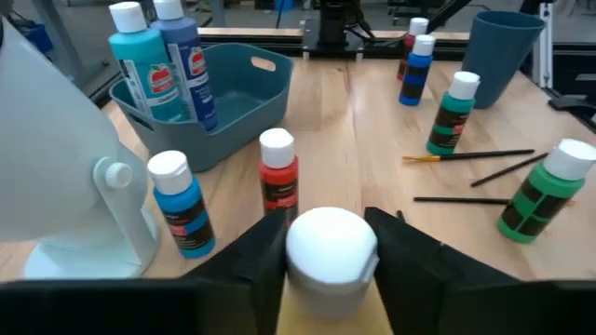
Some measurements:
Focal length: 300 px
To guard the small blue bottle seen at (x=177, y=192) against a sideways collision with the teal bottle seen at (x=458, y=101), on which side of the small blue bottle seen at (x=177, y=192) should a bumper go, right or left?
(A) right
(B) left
A
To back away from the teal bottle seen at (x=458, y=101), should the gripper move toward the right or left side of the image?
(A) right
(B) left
B
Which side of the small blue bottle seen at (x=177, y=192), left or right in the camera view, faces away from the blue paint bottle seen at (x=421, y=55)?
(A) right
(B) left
B
